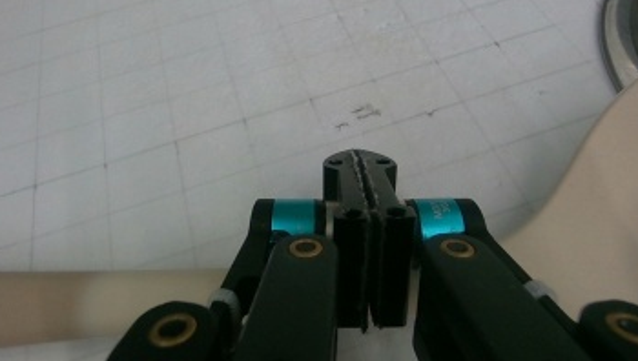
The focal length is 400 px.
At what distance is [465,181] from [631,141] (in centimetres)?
4.0

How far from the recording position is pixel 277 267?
2.40 inches

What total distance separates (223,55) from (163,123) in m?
0.035

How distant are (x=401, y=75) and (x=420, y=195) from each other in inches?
1.84

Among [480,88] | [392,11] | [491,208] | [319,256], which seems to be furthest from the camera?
[392,11]

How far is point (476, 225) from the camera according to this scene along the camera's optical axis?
7.4cm

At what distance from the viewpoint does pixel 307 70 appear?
14.3 centimetres

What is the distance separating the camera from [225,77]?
144mm

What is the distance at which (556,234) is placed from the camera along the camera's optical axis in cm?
9.2

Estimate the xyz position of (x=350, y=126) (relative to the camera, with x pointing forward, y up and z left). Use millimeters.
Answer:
(130, 18, -10)

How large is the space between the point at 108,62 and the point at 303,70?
7.8 centimetres

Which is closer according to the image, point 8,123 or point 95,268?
point 95,268

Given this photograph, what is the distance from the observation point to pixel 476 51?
0.141 meters

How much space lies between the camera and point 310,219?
0.076m

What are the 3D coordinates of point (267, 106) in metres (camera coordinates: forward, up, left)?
(0.137, 0.026, 0.018)

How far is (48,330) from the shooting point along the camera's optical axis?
102 mm

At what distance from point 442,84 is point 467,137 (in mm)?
23

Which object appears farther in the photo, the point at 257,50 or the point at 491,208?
the point at 257,50

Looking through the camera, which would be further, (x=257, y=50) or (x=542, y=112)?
(x=257, y=50)

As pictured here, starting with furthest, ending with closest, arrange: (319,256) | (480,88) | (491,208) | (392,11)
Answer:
(392,11), (480,88), (491,208), (319,256)

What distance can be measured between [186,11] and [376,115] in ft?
0.312

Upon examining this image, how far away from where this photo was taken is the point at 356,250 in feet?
0.235

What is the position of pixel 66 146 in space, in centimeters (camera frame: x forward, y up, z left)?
(13.5, 1.2, 8.7)
